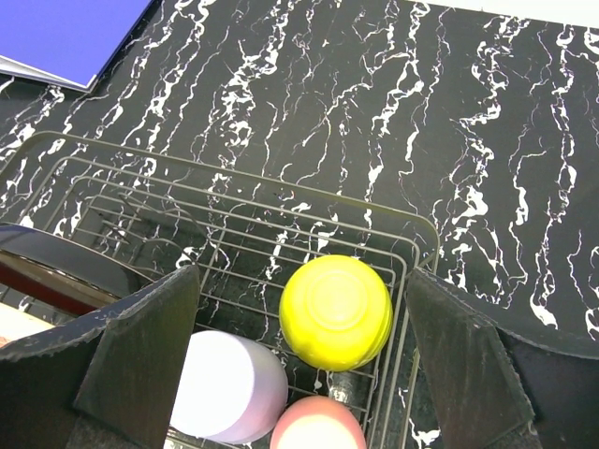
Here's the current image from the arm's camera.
[INFO] left/right shift for the bowl at pixel <335, 309> (cm; use signs: + is right): 2.9
[INFO] forward distance from fingertips along the approach axis to the bowl at pixel <335, 309> (cm): 6.5
[INFO] sideways alignment to the pink cup at pixel <231, 393> (cm; count right as positive): -4.1
[INFO] range to the pink cup at pixel <231, 393> (cm): 21.8
